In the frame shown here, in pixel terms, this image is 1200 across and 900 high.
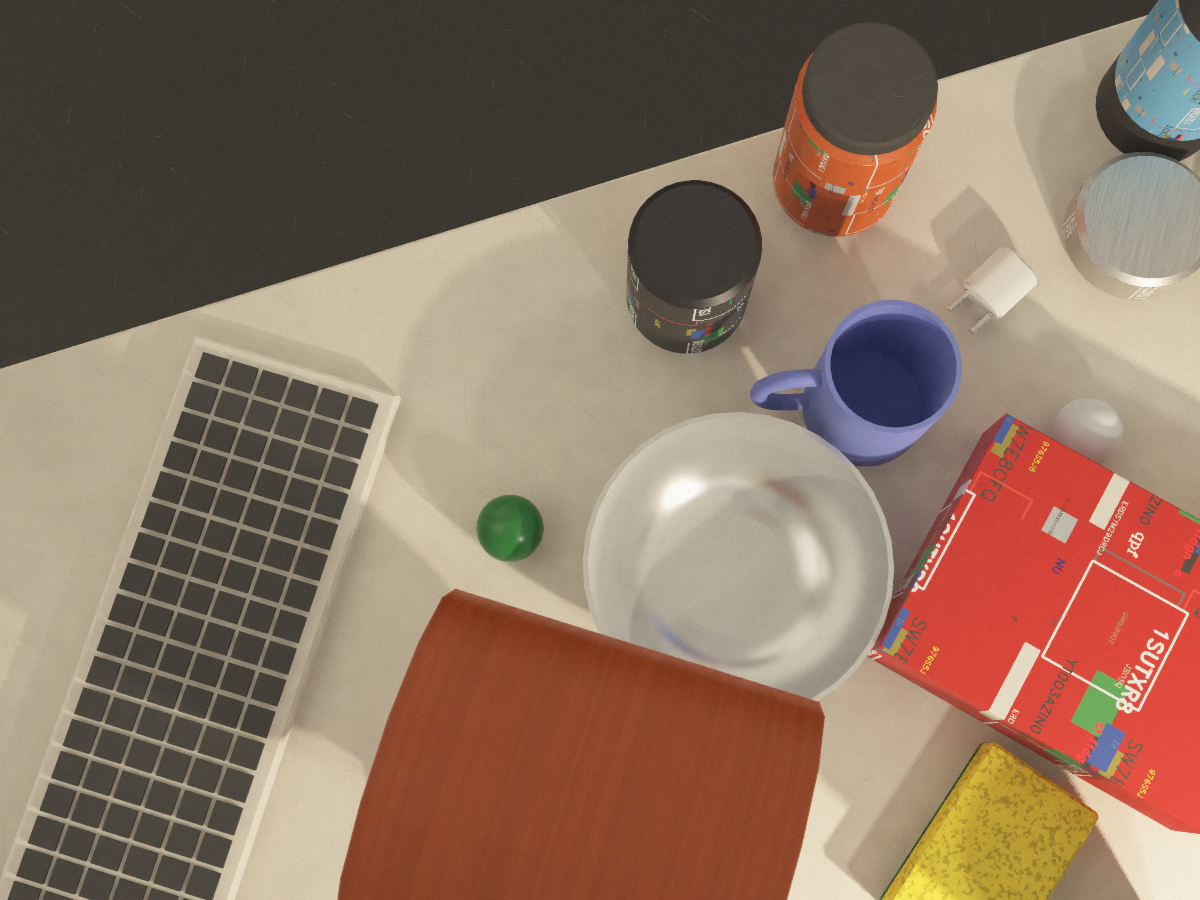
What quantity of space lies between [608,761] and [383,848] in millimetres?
56

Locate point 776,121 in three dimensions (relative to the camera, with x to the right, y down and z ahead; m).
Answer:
(0.184, -0.342, 1.684)

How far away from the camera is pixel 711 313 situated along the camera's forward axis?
898 millimetres

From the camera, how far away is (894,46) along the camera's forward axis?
0.866 m

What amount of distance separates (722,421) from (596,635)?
1.681 ft

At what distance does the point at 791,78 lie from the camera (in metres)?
1.692

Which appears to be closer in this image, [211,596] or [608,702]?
[608,702]

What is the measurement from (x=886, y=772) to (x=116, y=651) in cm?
45.4

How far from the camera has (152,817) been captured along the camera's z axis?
0.924 meters

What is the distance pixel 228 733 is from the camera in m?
0.932

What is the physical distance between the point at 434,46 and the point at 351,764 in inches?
38.23

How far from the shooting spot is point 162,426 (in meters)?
0.983

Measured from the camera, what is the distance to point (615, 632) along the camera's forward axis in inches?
36.21

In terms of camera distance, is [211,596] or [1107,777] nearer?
[1107,777]

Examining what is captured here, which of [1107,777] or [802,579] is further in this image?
[802,579]

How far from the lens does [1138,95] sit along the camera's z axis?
37.39 inches

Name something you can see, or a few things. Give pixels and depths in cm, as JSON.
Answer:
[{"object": "mug", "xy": [875, 380], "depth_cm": 98.1}, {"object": "can", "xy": [691, 265], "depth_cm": 88.5}]

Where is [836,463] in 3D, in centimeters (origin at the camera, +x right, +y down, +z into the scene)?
(13.5, 0.8, 92.6)
